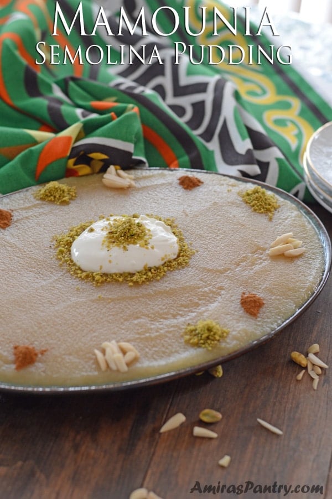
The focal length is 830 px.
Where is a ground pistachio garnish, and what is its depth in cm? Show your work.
Pixel: (123, 276)
Endpoints: (56, 255), (190, 258)
Span in pixels = √((190 - 56)² + (258 - 255)²) = 134 px
Real span ≈ 11.7 cm
Distance from the camera = focal length × real span / span in pixels = 830 × 11.7 / 134 = 72.5 cm
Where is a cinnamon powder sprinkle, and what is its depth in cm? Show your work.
Pixel: (26, 355)
Endpoints: (15, 360), (46, 348)
Span in pixels = √((46 - 15)² + (360 - 348)²) = 33 px
Real span ≈ 2.6 cm
Distance from the camera = focal length × real span / span in pixels = 830 × 2.6 / 33 = 65.4 cm
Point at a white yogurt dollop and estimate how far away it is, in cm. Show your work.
Pixel: (120, 256)
Endpoints: (71, 253), (177, 244)
Span in pixels = √((177 - 71)² + (253 - 244)²) = 106 px
Real span ≈ 9.3 cm
Distance from the camera = focal length × real span / span in pixels = 830 × 9.3 / 106 = 72.8 cm
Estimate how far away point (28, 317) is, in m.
0.682
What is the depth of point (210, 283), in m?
0.712
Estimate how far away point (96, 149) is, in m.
0.862
